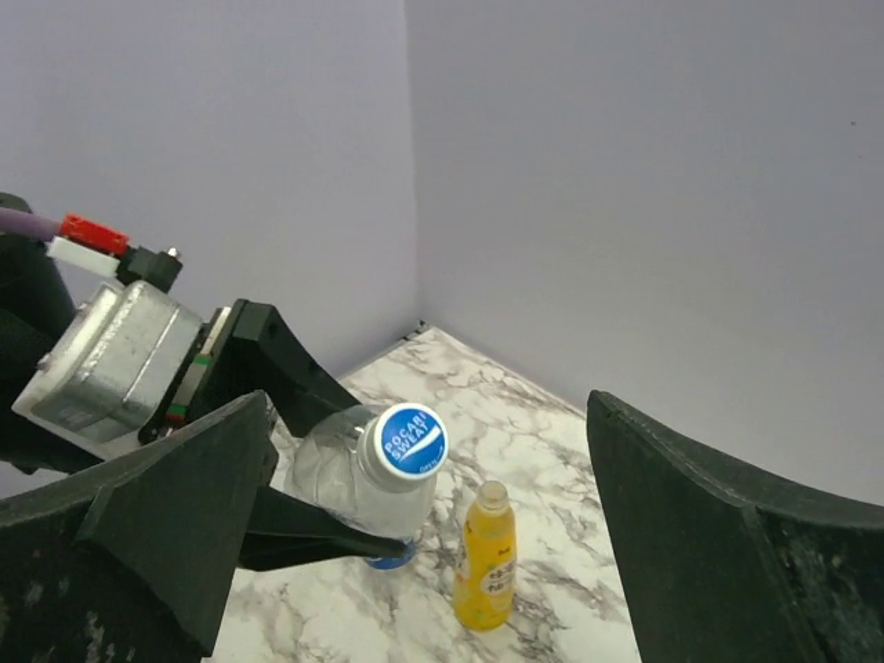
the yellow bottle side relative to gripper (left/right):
Right
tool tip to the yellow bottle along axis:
9 cm
